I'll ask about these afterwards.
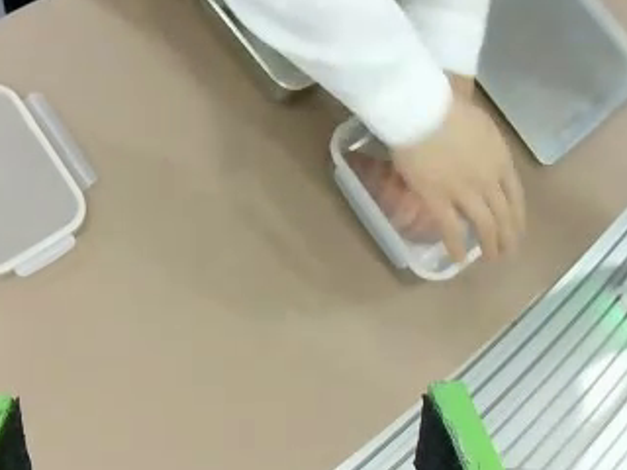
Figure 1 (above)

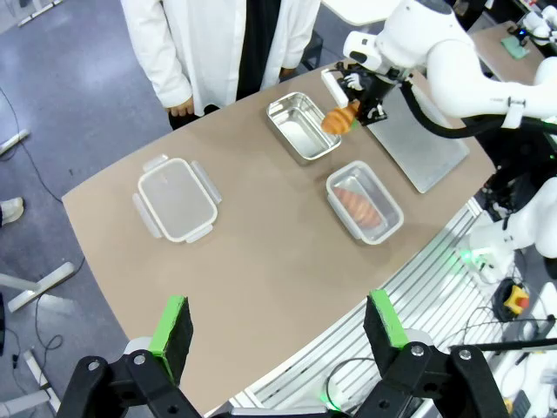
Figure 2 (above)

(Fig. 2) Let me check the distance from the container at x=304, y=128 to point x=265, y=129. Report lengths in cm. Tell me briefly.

About 10.3 cm, straight-line.

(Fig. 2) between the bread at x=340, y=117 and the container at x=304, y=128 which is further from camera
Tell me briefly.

The container.

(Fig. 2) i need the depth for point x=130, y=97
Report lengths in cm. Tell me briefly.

Roughly 169.7 cm from the viewpoint.

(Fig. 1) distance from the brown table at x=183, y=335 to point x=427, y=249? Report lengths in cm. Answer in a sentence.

It comes to 28.1 cm.

